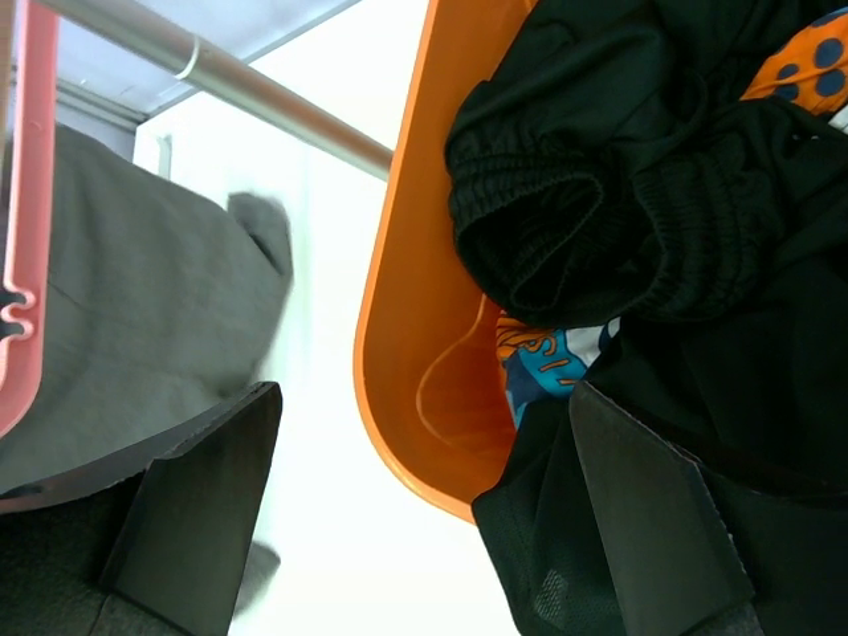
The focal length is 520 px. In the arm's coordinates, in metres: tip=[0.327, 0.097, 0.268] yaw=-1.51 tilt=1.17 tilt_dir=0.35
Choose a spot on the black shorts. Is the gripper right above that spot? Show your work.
Black shorts: pixel (636, 174)
Going straight down, the gripper lands at: (640, 413)
Error right in the picture ≈ 0.037 m
Error up in the picture ≈ 0.113 m
Picture right, in the arm's axes = (cos(yaw), sin(yaw)) = (cos(-1.51), sin(-1.51)) = (0.061, -0.998)
Picture up, in the arm's axes = (-sin(yaw), cos(yaw)) = (0.998, 0.061)
Move = error right * picture right + error up * picture up = 0.037 * (0.061, -0.998) + 0.113 * (0.998, 0.061) = (0.115, -0.030) m
Target = tip + move = (0.327, 0.097) + (0.115, -0.030) = (0.442, 0.067) m
Distance to move = sqrt(0.115^2 + (-0.030)^2) = 0.119 m
Lined up (within 0.02 m)? 0.119 >= 0.02, so no
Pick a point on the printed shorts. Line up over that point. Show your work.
Printed shorts: pixel (557, 372)
Going straight down, the gripper lands at: (640, 413)
Error right in the picture ≈ -0.022 m
Error up in the picture ≈ 0.021 m
Picture right, in the arm's axes = (cos(yaw), sin(yaw)) = (cos(-1.51), sin(-1.51)) = (0.061, -0.998)
Picture up, in the arm's axes = (-sin(yaw), cos(yaw)) = (0.998, 0.061)
Move = error right * picture right + error up * picture up = -0.022 * (0.061, -0.998) + 0.021 * (0.998, 0.061) = (0.020, 0.023) m
Target = tip + move = (0.327, 0.097) + (0.020, 0.023) = (0.347, 0.120) m
Distance to move = sqrt(0.020^2 + 0.023^2) = 0.030 m
Lined up already (within 0.02 m)? 0.030 >= 0.02, so no
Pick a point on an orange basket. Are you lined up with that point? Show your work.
Orange basket: pixel (399, 305)
Going straight down, the gripper lands at: (640, 413)
Error right in the picture ≈ -0.094 m
Error up in the picture ≈ 0.061 m
Picture right, in the arm's axes = (cos(yaw), sin(yaw)) = (cos(-1.51), sin(-1.51)) = (0.061, -0.998)
Picture up, in the arm's axes = (-sin(yaw), cos(yaw)) = (0.998, 0.061)
Move = error right * picture right + error up * picture up = -0.094 * (0.061, -0.998) + 0.061 * (0.998, 0.061) = (0.055, 0.098) m
Target = tip + move = (0.327, 0.097) + (0.055, 0.098) = (0.382, 0.195) m
Distance to move = sqrt(0.055^2 + 0.098^2) = 0.112 m
Lined up (within 0.02 m)? 0.112 >= 0.02, so no
